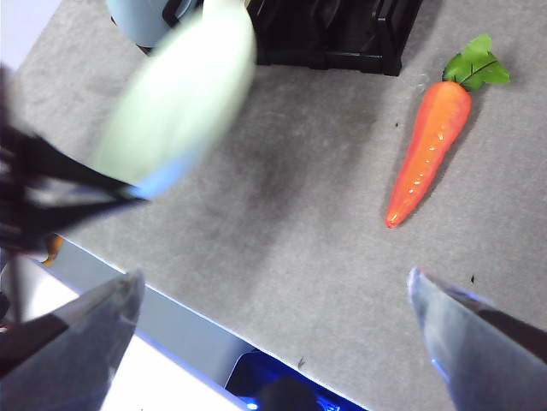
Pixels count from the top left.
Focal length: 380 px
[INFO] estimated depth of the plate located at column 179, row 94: 35.5 cm
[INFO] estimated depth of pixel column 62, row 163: 27.0 cm
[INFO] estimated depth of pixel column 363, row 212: 37.4 cm
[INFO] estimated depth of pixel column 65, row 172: 26.8 cm
